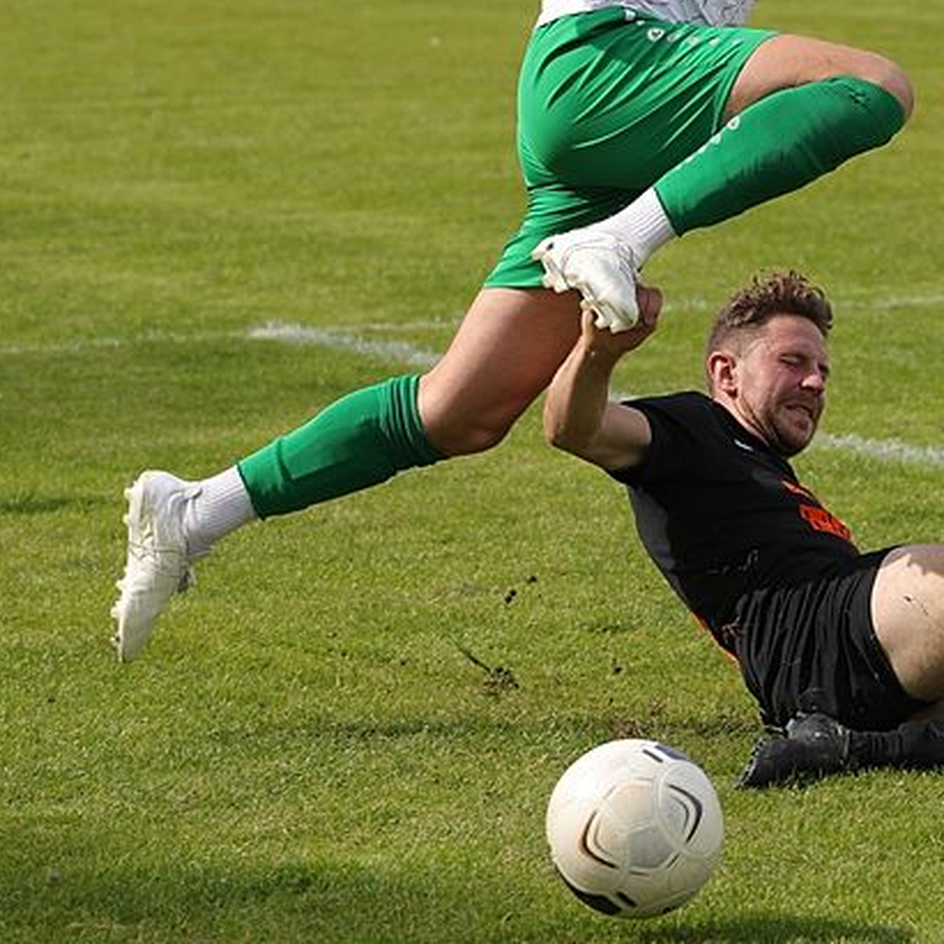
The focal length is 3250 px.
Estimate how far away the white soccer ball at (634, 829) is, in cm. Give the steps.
Endpoints: (544, 829), (725, 829)
Actual size ≈ 23.5 cm
Size in the image = 725 − 544 = 181 px
Depth = focal length × actual size ÷ size in the image = 3250 × 23.5 ÷ 181 = 422.0 cm
